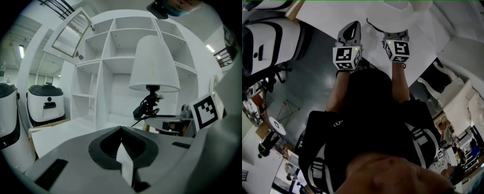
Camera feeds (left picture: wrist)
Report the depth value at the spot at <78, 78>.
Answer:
0.437m
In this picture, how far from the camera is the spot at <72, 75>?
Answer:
0.392m
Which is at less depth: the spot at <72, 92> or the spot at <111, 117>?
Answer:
The spot at <72, 92>
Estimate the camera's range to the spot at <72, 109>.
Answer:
0.421m
